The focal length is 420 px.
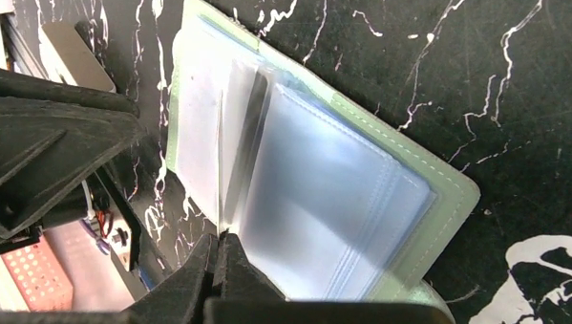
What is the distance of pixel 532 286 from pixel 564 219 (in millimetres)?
22

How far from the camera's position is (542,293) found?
119 millimetres

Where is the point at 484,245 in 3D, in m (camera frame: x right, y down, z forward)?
(0.058, 0.025, 0.128)

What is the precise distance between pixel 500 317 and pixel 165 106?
0.21 metres

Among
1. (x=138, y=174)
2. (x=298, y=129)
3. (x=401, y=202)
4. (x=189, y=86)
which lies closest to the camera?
(x=401, y=202)

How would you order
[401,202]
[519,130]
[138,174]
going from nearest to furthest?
1. [519,130]
2. [401,202]
3. [138,174]

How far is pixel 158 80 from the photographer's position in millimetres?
255

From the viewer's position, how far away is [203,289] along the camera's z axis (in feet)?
0.29

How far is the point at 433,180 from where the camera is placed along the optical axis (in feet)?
0.42

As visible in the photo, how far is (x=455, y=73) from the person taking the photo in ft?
0.40

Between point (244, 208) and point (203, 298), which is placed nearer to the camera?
point (203, 298)

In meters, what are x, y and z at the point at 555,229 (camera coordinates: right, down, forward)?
(0.069, 0.018, 0.113)

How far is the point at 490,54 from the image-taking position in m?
0.12

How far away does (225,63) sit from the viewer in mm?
187

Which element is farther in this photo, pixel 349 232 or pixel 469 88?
pixel 349 232

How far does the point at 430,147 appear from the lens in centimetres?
13.3

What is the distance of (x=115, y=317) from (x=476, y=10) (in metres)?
0.12

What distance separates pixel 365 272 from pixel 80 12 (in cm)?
30.4

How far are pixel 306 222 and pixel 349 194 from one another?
2.8 cm

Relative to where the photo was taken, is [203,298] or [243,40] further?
[243,40]

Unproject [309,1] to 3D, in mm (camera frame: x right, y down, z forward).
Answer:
(8, -57, 154)

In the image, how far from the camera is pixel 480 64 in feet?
0.39

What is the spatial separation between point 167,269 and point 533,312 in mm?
273
